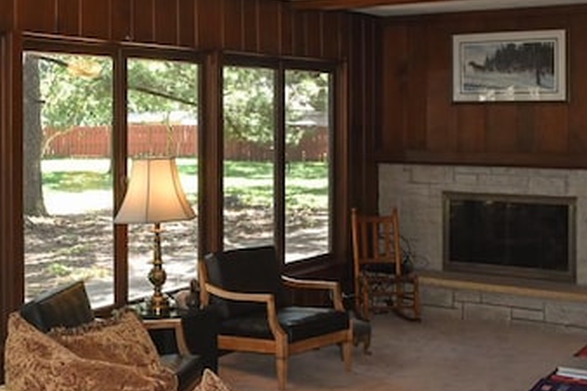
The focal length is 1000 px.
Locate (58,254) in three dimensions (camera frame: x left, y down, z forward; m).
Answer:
(1.32, 0.33, 5.52)

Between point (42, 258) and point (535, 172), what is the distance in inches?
162

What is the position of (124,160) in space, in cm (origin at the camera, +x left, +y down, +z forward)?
(101, -21, 588)

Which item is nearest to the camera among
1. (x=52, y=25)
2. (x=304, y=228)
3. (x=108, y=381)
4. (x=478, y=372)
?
(x=108, y=381)

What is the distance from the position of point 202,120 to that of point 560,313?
310 cm

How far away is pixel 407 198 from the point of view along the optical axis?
845 cm

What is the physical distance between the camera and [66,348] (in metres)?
3.23

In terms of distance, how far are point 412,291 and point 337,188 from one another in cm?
102

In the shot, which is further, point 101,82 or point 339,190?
point 339,190

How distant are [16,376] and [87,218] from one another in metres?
2.77

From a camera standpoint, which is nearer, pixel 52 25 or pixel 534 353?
pixel 52 25

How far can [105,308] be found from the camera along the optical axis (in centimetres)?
581

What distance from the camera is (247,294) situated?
6033 millimetres

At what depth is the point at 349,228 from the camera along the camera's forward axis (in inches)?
317

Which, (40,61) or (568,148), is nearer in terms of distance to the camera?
(40,61)

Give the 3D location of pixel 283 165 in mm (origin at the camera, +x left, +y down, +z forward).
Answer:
(72, -217, 7355)

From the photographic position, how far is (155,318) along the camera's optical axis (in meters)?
5.40

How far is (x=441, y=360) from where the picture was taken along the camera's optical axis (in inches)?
257

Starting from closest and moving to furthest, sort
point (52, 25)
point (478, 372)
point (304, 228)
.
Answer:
point (52, 25) → point (478, 372) → point (304, 228)

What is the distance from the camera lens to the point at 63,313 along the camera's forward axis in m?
4.10

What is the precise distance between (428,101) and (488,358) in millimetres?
2582

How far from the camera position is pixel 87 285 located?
225 inches

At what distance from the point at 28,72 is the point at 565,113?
14.3 feet
